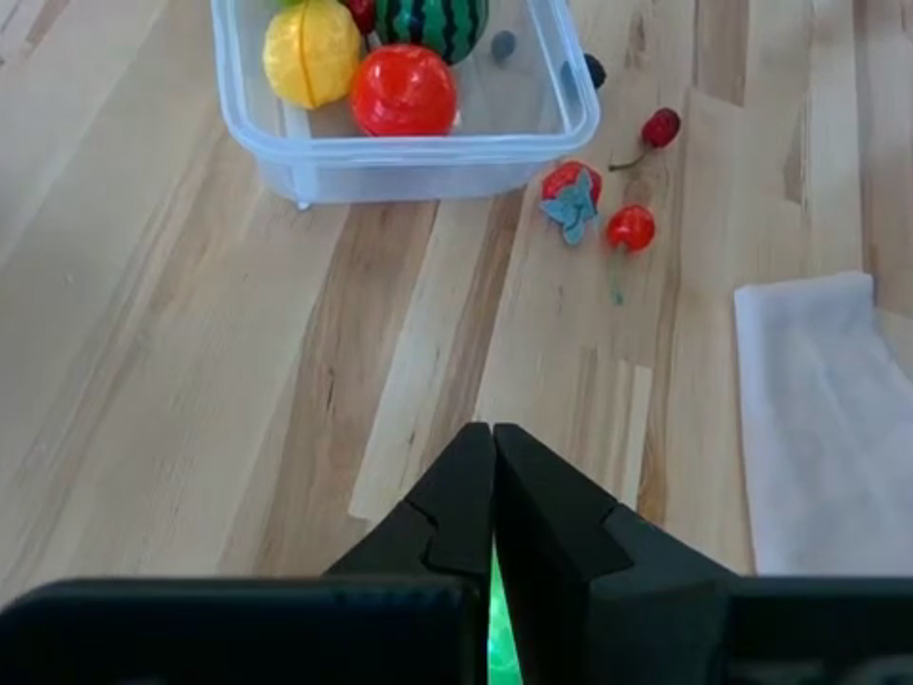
(1) Which way should I jog the tool to line it up with the yellow fruit at x=312, y=40, left or right?
Solution: left
(2) If the hand keeps moving straight where it points, how far until the fingertips are level with the yellow fruit at x=312, y=40 (m)? Roughly is fine.
Solution: 0.24
(3) Is the red ball at x=406, y=92 left or right of the robot hand?
Solution: left
